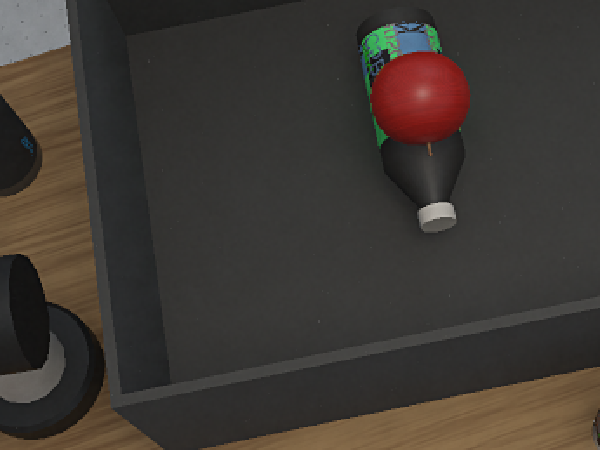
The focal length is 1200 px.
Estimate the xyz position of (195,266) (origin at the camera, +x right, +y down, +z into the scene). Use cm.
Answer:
(-8.8, 3.6, 102.8)

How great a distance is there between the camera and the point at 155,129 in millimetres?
1082

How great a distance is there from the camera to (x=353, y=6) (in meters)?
1.10

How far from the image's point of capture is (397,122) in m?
0.91

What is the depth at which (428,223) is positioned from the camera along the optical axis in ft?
3.17

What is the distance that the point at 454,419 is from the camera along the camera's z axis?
0.95m

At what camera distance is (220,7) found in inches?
43.36

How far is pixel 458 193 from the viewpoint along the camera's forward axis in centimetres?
101.9

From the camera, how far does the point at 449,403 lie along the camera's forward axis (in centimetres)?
95.6

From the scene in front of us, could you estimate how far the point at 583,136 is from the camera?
1.02 m
